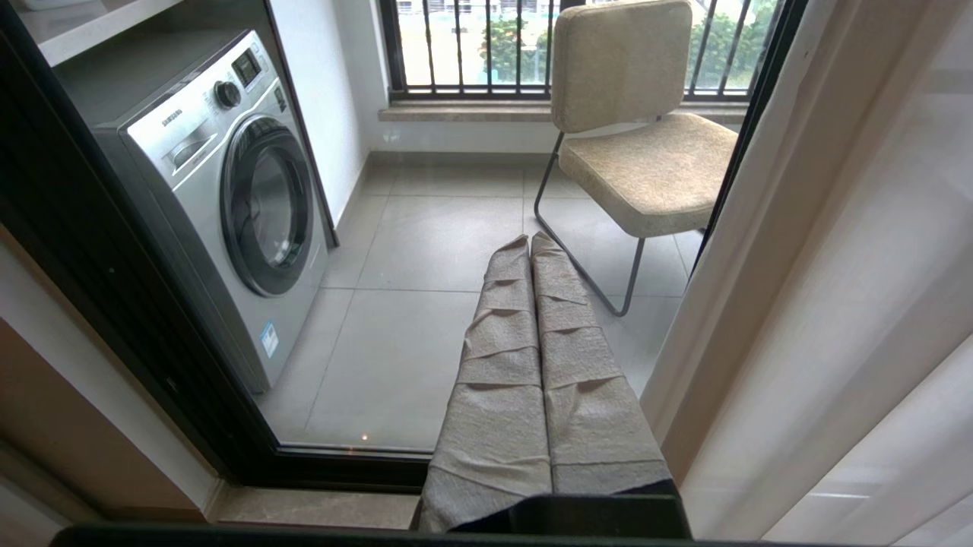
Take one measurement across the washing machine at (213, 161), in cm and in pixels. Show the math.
Physical span ≈ 84.4 cm
Endpoints: (147, 36), (301, 327)
Span in pixels = √((301 - 147)² + (327 - 36)²) = 329 px
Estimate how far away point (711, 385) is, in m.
0.55
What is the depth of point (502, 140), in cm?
209.1
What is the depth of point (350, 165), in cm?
198.6
